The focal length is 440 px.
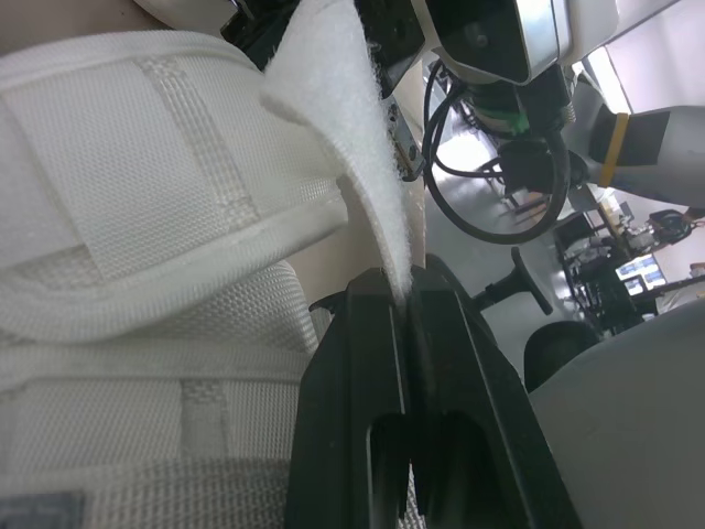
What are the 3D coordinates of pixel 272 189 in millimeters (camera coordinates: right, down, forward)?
(-17, -14, 87)

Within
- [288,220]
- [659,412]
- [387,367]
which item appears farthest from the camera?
[659,412]

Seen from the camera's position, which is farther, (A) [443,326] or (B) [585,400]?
(B) [585,400]

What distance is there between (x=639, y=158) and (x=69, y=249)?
326 mm

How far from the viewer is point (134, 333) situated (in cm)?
7.3

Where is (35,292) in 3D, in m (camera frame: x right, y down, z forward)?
(-0.051, 0.005, 0.067)

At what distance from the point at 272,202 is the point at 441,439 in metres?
0.053

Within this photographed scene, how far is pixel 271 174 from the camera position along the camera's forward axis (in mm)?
87

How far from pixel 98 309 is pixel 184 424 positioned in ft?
0.076

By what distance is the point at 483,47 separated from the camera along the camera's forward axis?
0.124 metres

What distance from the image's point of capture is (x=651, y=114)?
11.34 inches

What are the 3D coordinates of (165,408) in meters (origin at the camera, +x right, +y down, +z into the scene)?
(-0.031, 0.024, 0.069)

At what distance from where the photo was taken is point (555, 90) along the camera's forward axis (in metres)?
0.140

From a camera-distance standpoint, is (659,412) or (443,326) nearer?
(443,326)

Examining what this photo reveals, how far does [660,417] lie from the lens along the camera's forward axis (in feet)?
0.731

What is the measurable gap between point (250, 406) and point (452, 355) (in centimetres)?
4.0

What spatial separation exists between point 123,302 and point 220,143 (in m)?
0.035

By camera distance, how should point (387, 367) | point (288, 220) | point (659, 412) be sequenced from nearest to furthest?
point (387, 367)
point (288, 220)
point (659, 412)

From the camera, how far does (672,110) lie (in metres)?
0.281

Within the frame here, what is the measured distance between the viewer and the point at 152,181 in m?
0.077

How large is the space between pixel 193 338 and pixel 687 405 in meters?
0.250

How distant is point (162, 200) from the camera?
3.03 inches

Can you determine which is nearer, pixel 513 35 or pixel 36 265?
pixel 36 265
